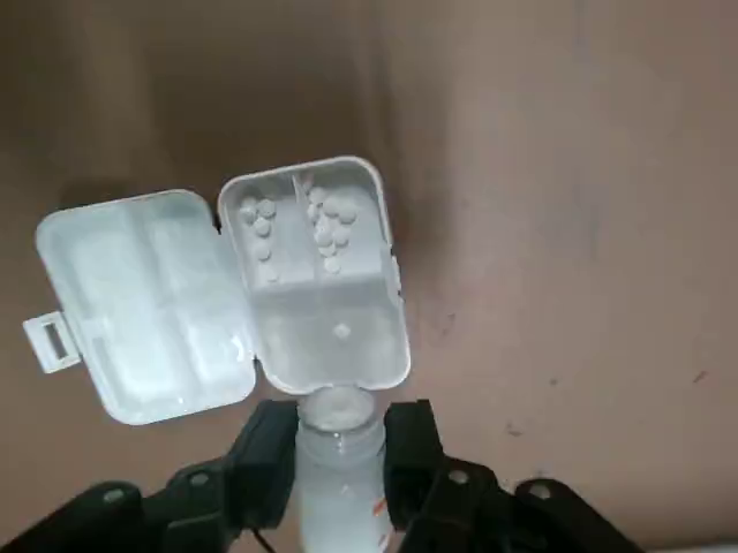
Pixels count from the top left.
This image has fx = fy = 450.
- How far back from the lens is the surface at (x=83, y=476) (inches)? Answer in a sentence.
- The surface at (x=83, y=476) lies at roughly 10.6 in from the camera.
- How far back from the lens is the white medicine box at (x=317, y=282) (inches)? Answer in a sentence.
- The white medicine box at (x=317, y=282) lies at roughly 8.0 in from the camera.
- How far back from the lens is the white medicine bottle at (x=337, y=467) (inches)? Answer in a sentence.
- The white medicine bottle at (x=337, y=467) lies at roughly 4.7 in from the camera.
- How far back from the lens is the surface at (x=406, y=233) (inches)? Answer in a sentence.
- The surface at (x=406, y=233) lies at roughly 8.5 in from the camera.
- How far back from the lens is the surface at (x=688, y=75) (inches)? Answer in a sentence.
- The surface at (x=688, y=75) lies at roughly 7.5 in from the camera.
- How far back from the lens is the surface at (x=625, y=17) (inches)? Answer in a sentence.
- The surface at (x=625, y=17) lies at roughly 7.2 in from the camera.
